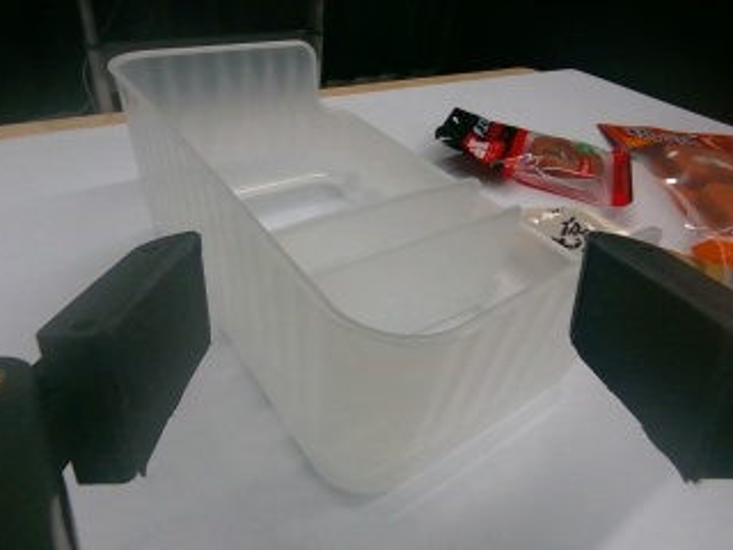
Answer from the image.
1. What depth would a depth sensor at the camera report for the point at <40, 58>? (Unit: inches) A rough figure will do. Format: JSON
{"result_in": 67}
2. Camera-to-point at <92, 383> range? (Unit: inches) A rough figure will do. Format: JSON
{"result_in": 3}
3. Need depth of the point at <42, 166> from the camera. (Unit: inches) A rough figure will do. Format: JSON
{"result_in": 13}
